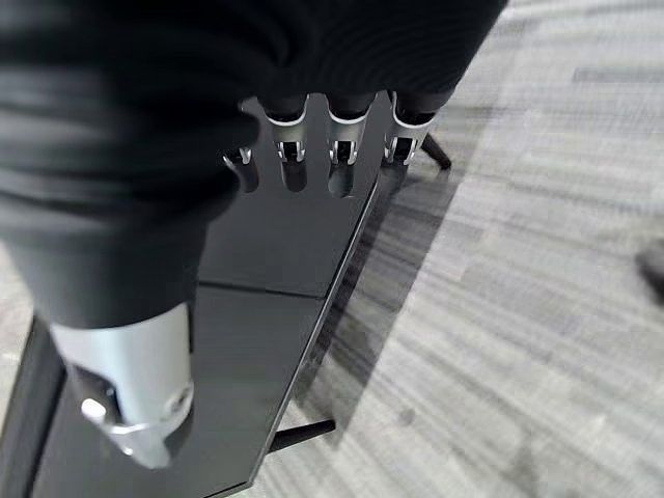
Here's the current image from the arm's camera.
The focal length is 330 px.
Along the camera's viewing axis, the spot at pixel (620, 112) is 54.3 cm out.
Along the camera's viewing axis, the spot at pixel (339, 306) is 87.4 cm out.
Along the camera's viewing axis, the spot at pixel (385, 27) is 6.5 cm out.
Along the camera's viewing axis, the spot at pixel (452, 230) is 69.9 cm out.
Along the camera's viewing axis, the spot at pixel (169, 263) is 6.9 cm out.
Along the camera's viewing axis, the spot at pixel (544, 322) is 55.7 cm out.
